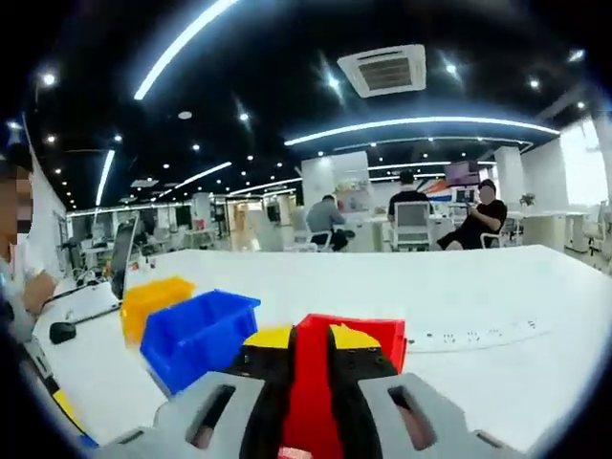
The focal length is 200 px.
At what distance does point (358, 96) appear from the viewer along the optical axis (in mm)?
2448

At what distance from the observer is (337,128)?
3.491 m

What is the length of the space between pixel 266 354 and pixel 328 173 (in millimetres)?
5011

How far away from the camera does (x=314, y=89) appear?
89.98 inches

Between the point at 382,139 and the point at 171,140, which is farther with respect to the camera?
the point at 382,139

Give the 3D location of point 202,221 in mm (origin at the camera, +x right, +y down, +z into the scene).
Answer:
(-2926, -260, 4901)

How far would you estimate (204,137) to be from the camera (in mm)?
3164

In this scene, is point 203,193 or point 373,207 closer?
point 373,207

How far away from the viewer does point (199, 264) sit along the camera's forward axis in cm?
87.7

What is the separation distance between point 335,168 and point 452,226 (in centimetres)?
259.6

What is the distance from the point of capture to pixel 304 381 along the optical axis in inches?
6.99

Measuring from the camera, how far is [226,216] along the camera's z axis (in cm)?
504.2

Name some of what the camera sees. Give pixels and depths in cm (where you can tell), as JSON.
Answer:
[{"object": "yellow bin", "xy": [154, 302], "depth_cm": 26.6}, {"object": "white power strip", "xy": [474, 335]}, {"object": "red bin", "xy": [378, 335]}, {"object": "blue bin", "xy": [200, 335], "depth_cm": 17.9}]

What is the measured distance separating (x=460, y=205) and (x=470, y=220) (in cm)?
93.8

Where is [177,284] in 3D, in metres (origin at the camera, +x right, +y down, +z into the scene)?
(-0.308, 0.124, 0.382)

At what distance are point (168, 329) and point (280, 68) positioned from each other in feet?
8.565

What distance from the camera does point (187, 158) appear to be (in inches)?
149.89

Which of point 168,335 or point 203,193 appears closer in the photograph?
point 168,335
